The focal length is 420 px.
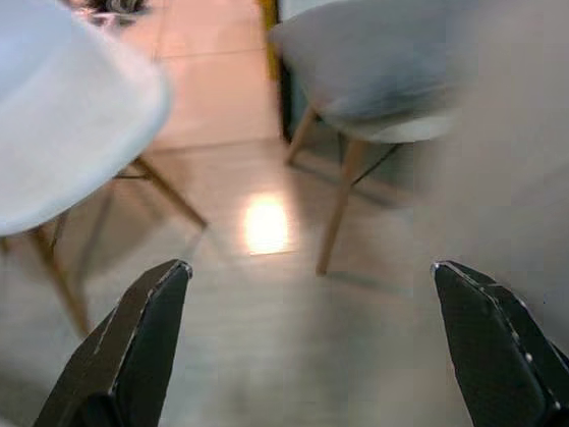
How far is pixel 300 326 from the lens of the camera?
2.793ft

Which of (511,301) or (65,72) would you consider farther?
(65,72)

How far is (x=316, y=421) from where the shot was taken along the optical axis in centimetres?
77.5

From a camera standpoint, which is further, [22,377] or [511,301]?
[22,377]

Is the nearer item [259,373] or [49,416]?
[49,416]

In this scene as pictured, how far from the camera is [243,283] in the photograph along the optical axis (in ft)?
2.999

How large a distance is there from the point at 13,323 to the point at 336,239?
29.02 inches

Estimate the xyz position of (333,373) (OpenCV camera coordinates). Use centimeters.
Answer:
(9.4, 31.2, 80.5)

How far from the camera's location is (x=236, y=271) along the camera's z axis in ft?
3.063

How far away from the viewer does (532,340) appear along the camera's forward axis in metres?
0.074

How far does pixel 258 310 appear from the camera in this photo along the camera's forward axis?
0.875 metres

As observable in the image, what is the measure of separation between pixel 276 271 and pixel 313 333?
0.162 meters

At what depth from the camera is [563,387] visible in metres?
0.067

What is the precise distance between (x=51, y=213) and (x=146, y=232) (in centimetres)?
41.8

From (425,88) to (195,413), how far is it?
2.291 feet

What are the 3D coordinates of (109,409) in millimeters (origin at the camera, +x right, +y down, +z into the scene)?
(-28, 31, 66)

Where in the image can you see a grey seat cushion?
(376, 59)

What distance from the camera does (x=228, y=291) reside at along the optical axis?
904 millimetres
